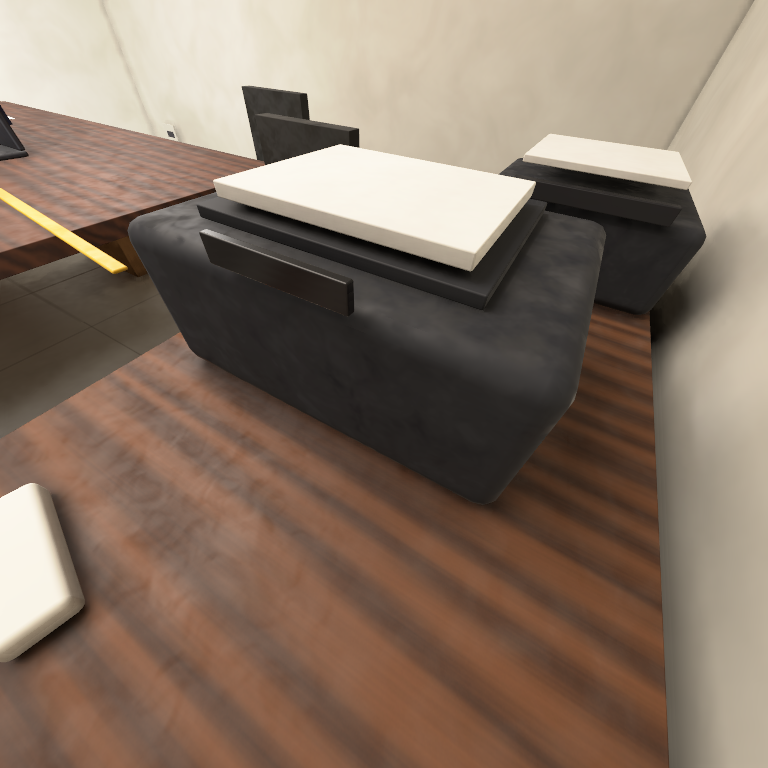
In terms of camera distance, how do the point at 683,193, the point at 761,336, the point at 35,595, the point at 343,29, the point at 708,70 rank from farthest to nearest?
the point at 343,29, the point at 708,70, the point at 683,193, the point at 761,336, the point at 35,595

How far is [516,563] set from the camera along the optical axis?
0.334m

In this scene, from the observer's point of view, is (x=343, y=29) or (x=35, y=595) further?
(x=343, y=29)

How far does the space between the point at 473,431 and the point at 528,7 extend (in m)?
2.445

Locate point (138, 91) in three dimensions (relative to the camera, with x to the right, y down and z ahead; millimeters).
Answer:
(-2486, -2962, 3138)

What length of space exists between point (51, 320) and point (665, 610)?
8.515ft

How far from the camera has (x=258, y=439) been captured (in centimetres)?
42.2

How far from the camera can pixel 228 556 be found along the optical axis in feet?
1.069

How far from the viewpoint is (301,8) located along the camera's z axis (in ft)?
6.714

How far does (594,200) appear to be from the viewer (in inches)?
21.93

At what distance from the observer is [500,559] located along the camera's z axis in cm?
33.6

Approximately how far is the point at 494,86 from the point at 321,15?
1.255 meters

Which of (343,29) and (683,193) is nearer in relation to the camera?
(683,193)

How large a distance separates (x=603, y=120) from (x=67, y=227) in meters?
2.431

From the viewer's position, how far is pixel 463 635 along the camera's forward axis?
0.954 feet

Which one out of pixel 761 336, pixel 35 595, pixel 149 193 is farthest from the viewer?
pixel 149 193

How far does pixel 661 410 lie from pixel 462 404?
61.7 centimetres

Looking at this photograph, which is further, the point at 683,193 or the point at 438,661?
the point at 683,193

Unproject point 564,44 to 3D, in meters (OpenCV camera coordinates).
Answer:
(0.930, -1.750, 1.597)

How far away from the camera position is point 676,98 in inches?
60.24

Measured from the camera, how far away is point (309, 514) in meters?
0.358

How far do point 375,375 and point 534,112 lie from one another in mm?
2360

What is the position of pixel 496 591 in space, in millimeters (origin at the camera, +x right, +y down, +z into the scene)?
(115, 211, 316)
